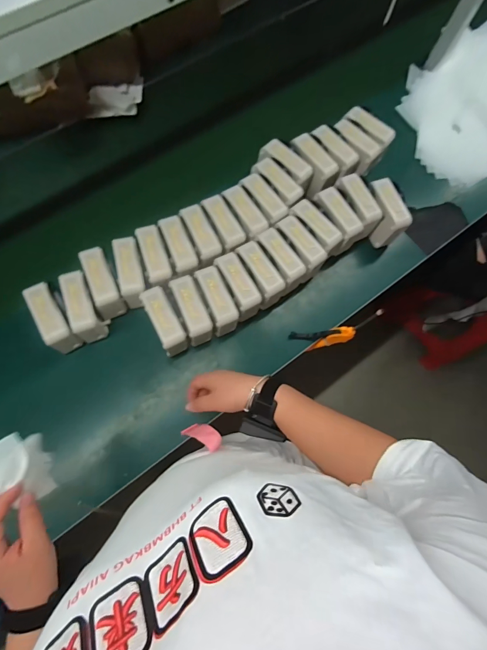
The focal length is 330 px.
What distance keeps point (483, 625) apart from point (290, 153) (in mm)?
787

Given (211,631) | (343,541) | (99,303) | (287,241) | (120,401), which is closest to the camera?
(211,631)

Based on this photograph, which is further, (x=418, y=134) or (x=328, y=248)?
(x=418, y=134)

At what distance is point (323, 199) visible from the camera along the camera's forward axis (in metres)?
0.72

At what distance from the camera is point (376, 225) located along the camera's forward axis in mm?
756

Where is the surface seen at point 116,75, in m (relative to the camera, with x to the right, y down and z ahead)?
(-0.334, -0.649, 0.859)

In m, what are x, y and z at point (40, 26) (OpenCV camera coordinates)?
(-0.232, -0.340, 0.371)

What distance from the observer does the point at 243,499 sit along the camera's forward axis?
25.7cm

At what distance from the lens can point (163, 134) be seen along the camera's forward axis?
0.95 metres

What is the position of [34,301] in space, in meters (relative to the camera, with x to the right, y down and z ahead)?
(-0.393, -0.043, 0.602)

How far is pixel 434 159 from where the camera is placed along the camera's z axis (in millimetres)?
907

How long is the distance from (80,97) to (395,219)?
0.80 metres

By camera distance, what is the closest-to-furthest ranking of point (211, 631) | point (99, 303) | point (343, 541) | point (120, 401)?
point (211, 631)
point (343, 541)
point (99, 303)
point (120, 401)

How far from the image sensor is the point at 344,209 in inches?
28.45

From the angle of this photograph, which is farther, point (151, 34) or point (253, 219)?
point (151, 34)

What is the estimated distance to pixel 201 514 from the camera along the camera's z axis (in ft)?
0.85

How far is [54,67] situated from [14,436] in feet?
2.61

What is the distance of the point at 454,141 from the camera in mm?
907

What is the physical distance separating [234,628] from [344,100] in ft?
3.81

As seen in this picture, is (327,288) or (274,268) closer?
(274,268)

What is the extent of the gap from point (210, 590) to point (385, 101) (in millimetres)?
1142

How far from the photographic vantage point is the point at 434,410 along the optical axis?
1485mm

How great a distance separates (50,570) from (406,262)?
0.87 meters
